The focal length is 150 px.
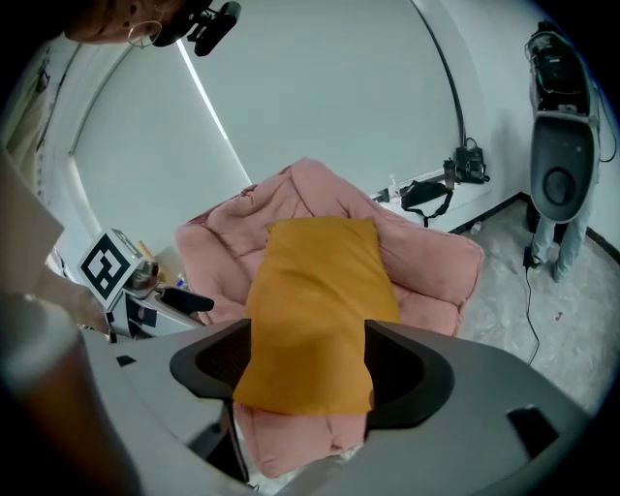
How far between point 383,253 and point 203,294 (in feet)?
1.653

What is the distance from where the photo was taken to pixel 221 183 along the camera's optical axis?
80.0 cm

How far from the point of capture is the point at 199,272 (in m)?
0.351

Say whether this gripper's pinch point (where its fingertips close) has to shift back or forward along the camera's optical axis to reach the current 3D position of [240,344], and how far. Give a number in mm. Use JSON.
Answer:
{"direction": "back", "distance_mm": 37}

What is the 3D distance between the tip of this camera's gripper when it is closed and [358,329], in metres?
0.166

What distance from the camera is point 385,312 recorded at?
238 mm

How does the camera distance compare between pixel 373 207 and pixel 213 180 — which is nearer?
pixel 373 207

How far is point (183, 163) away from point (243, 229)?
0.758 metres

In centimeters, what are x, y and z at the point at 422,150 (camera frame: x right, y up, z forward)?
(77.1, 65.4, 73.0)

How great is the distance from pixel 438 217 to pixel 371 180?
1.594ft

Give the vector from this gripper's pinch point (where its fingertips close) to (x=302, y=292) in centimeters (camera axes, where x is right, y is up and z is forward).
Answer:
(-0.5, -3.4, 16.8)

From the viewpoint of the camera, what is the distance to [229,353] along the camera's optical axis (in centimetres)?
5.9

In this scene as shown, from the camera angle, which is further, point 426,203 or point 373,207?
point 426,203

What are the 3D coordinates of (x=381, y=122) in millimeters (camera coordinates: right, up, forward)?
(420, 725, 643)

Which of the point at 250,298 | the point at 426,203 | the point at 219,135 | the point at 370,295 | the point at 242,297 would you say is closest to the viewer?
the point at 370,295

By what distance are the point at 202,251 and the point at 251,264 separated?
6.48 inches

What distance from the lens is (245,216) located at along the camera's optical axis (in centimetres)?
49.6

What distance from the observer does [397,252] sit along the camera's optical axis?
35.3 cm

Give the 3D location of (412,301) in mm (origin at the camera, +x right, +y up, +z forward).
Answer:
(272, -144, 325)

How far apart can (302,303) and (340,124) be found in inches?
34.79

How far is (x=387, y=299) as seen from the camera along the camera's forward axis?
0.255m

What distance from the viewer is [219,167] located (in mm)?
746

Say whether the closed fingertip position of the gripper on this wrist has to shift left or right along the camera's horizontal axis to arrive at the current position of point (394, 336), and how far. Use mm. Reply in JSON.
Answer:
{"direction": "right", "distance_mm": 46}

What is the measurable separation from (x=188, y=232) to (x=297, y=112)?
76.0 cm

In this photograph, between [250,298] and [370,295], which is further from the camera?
[250,298]

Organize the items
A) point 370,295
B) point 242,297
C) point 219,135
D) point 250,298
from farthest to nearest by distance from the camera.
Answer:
1. point 219,135
2. point 242,297
3. point 250,298
4. point 370,295

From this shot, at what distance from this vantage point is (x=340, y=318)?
23.3 centimetres
